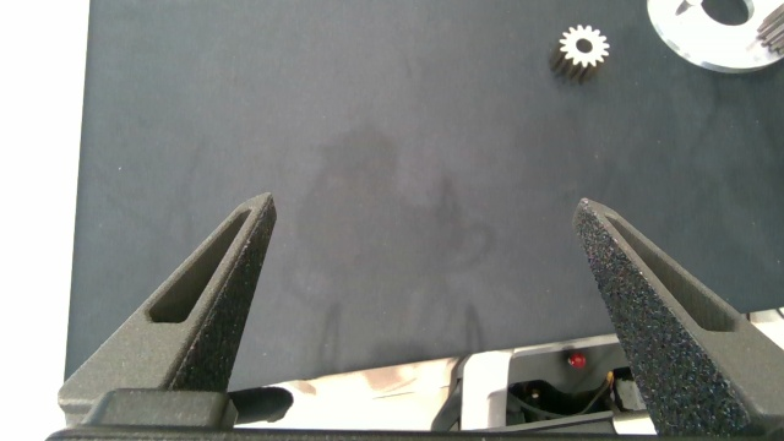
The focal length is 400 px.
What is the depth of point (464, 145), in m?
0.35
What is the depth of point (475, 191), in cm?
33.5
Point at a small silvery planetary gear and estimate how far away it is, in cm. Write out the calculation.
Location: (581, 53)
Endpoints: (560, 42), (600, 63)
Span in pixels = sqrt((600 - 560)**2 + (63 - 42)**2) = 45 px
True span ~ 3.9 cm
Distance = focal length * true span / span in pixels = 400 * 3.9 / 45 = 34.7 cm
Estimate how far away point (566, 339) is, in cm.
30.7
